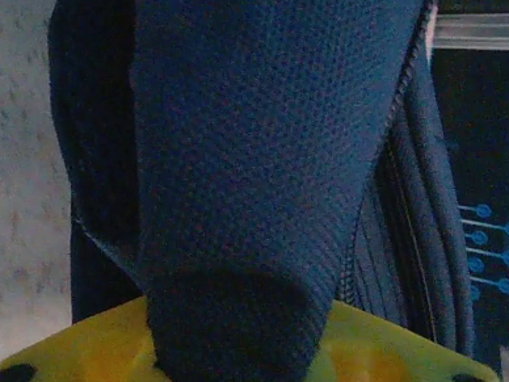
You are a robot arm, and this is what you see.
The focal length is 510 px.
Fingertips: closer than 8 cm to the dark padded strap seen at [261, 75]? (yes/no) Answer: Yes.
